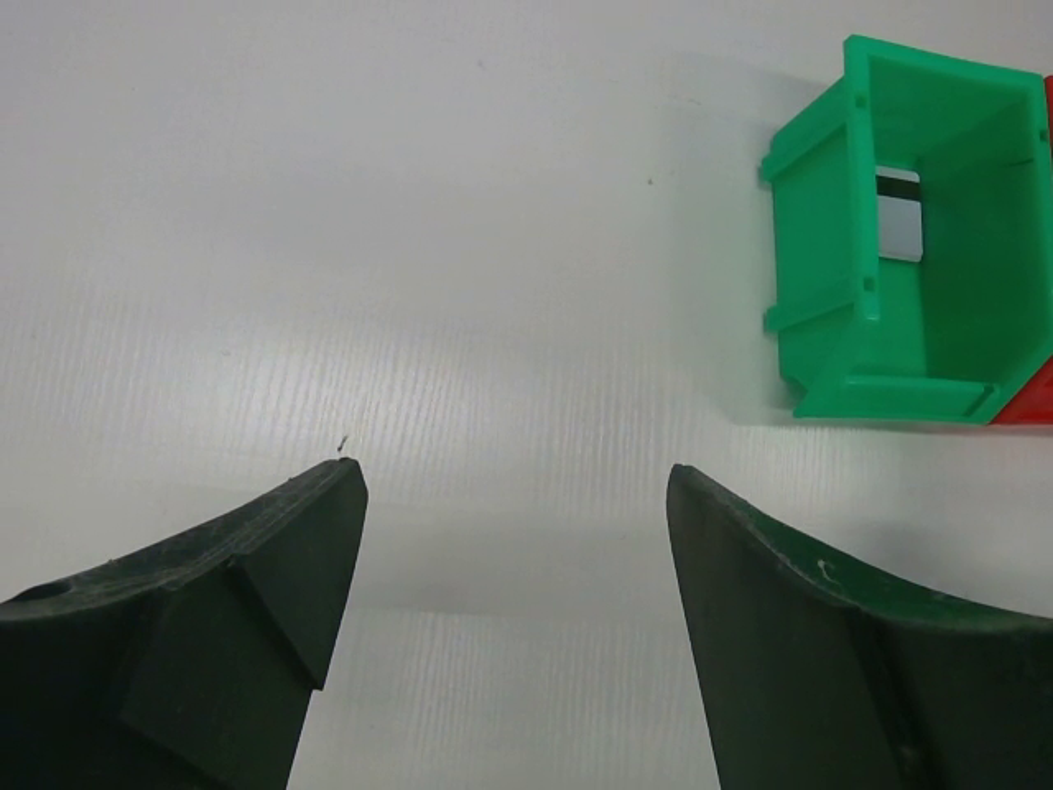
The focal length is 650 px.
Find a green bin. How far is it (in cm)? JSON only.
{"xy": [938, 336], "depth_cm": 37.1}
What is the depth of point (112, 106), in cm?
29.6
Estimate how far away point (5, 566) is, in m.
0.263
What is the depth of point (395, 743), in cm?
28.9
